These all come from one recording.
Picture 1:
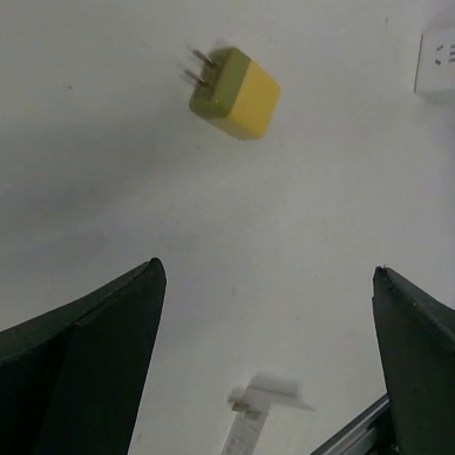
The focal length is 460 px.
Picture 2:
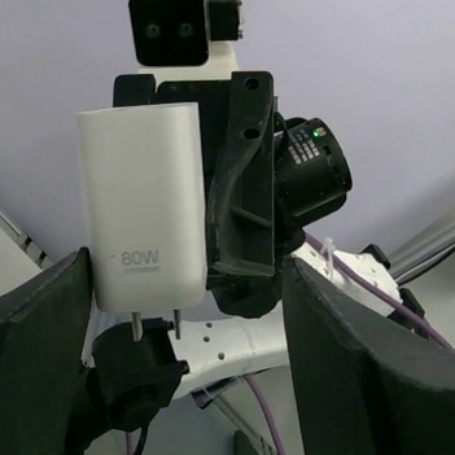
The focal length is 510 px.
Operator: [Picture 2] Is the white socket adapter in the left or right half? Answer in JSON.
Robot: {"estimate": "left"}
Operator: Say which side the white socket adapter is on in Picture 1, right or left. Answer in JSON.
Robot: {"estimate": "right"}
